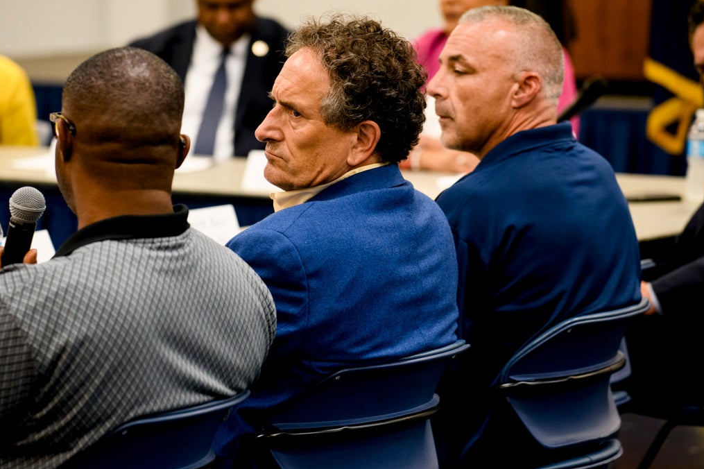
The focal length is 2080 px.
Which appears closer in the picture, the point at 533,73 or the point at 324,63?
the point at 324,63

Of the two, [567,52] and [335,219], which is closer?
[335,219]

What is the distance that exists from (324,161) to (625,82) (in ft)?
28.8

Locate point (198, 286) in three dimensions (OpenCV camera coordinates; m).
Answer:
(-0.19, 0.07, 2.62)

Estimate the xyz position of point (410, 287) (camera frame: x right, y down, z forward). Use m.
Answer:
(0.09, 0.08, 3.15)

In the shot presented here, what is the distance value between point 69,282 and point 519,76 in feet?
7.47

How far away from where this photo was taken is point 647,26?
1180 cm

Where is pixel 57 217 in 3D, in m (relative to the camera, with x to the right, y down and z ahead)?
(-1.01, -0.06, 7.15)

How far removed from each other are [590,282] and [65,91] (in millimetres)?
1451

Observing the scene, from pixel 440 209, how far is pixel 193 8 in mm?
10832

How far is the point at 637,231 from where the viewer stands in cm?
590

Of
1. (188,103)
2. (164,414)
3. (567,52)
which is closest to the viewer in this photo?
(164,414)

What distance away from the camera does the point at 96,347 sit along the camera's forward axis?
94.3 inches

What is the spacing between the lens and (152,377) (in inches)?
98.3

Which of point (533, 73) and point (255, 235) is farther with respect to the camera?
point (533, 73)

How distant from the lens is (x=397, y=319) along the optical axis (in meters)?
3.11

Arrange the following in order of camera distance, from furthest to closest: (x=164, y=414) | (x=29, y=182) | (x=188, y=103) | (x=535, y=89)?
(x=188, y=103)
(x=29, y=182)
(x=535, y=89)
(x=164, y=414)

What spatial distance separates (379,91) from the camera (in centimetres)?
340

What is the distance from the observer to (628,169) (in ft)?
36.8

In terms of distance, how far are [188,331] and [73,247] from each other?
175 mm

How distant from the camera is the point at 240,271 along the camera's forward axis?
2790 mm

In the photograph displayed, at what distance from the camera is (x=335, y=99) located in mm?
3379

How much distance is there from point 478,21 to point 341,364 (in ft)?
5.68
